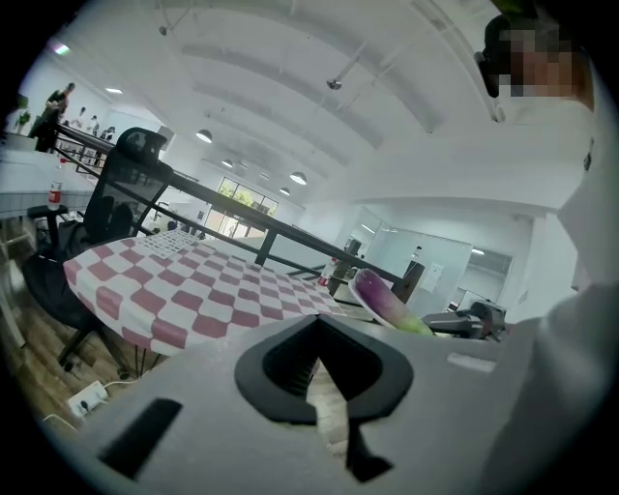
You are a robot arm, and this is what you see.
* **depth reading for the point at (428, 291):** 9.7 feet
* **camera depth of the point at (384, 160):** 9.6 feet
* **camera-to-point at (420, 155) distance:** 6.7 feet
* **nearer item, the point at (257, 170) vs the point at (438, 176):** the point at (438, 176)
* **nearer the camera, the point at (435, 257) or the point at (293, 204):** the point at (435, 257)
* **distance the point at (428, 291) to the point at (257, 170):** 24.5 feet
